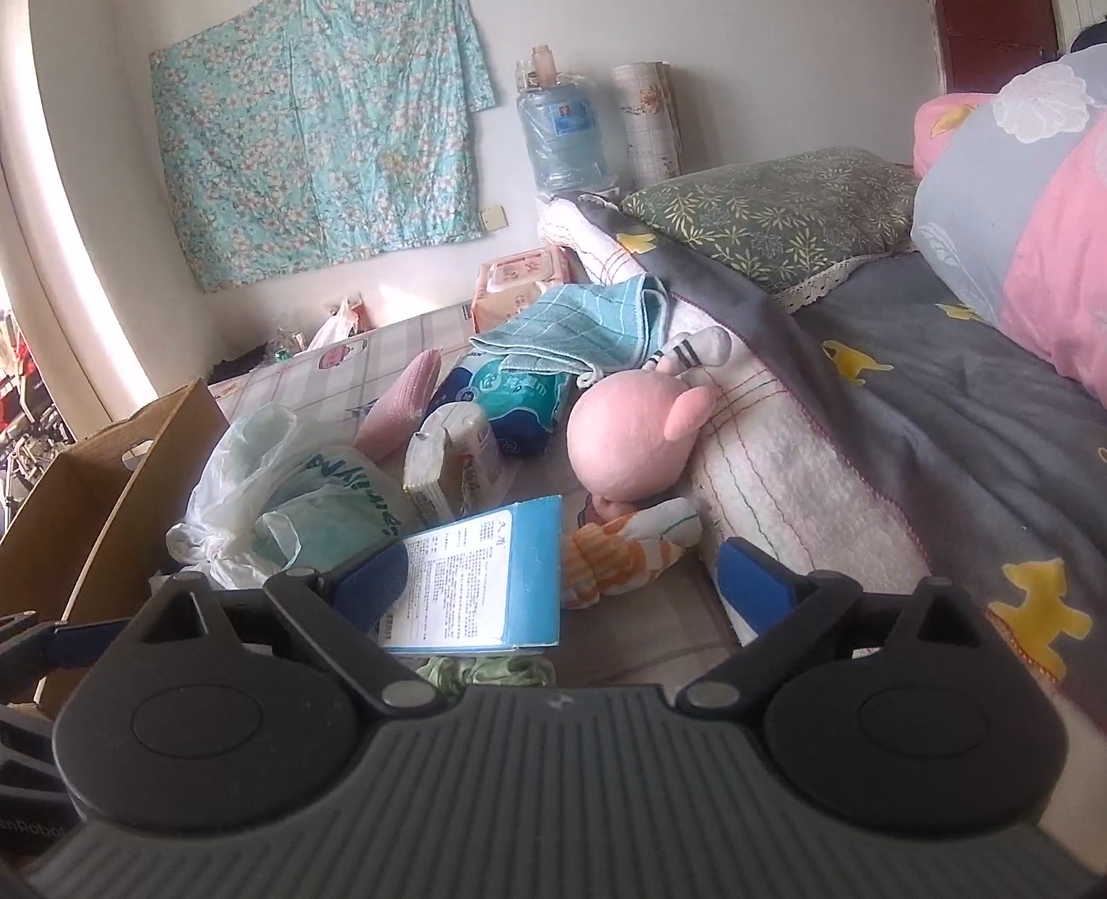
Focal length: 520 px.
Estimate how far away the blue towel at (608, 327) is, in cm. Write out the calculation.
Actual size ≈ 14.3 cm
Endpoints: (500, 354), (669, 312)
Size in the image = √((669 - 500)² + (354 - 312)²) = 174 px
Depth = focal length · actual size / size in the image = 520 · 14.3 / 174 = 42.7 cm
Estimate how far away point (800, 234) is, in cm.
47.0
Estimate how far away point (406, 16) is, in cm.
136.3
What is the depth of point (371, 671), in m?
0.060
